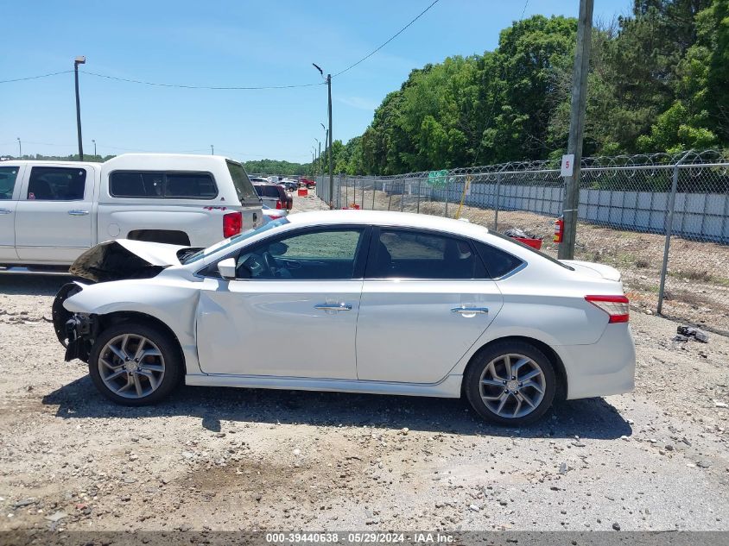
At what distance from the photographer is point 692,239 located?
21616mm

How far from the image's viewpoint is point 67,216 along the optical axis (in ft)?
28.8

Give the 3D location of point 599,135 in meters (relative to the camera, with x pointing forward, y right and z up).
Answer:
(35.71, 14.05, 8.20)

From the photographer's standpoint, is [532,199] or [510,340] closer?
[510,340]

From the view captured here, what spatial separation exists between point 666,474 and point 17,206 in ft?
29.2

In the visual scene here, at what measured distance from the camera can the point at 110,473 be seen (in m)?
3.79

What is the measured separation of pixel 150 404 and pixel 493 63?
172 ft

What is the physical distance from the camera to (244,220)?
897 centimetres

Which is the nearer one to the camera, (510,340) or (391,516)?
(391,516)

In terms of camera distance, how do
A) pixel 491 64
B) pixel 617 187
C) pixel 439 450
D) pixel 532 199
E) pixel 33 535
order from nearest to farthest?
pixel 33 535 < pixel 439 450 < pixel 617 187 < pixel 532 199 < pixel 491 64

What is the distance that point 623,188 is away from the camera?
26.9 metres

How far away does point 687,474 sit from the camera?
4.09 m

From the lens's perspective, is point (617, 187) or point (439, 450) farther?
point (617, 187)

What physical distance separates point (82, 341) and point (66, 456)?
120 cm

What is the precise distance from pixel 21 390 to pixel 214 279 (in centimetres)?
201

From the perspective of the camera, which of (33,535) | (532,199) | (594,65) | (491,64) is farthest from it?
(491,64)

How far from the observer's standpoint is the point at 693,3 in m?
31.6

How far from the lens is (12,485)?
3597 mm

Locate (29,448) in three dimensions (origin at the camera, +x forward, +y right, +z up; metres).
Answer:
(4.08, -2.28, -1.19)

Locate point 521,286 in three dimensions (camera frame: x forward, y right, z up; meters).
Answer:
(4.62, 1.21, -0.11)

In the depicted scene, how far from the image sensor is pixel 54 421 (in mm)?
4521

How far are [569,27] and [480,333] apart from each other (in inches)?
2069

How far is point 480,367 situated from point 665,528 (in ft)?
5.26
